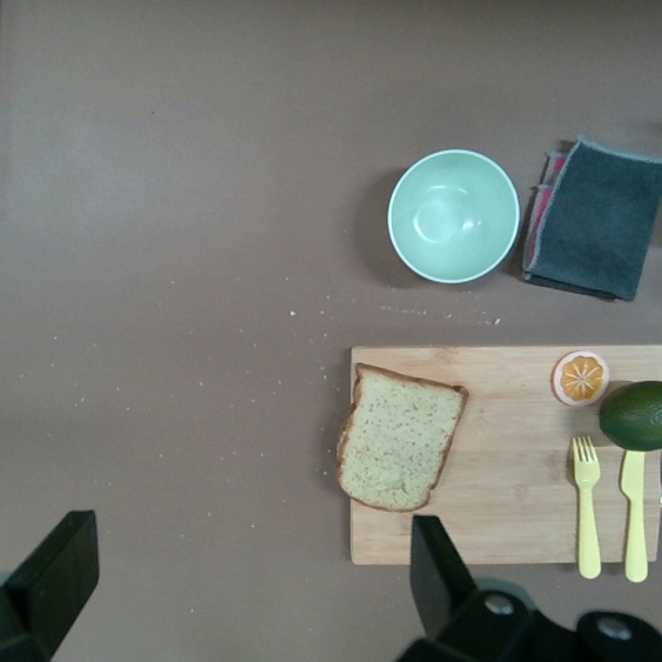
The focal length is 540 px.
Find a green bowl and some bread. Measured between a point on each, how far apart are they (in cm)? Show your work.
Green bowl: pixel (454, 210), depth ≈ 51.9 cm
Bread: pixel (399, 428), depth ≈ 53.3 cm
Gap in the image plane ≈ 22.1 cm
Depth gap = 53.3 - 51.9 = 1.4 cm
Distance = sqrt(gap in the image plane^2 + depth gap^2) = sqrt(22.1^2 + 1.4^2) = 22.1 cm
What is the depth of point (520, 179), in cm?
52.8
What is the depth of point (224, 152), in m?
0.531
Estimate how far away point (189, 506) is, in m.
0.582
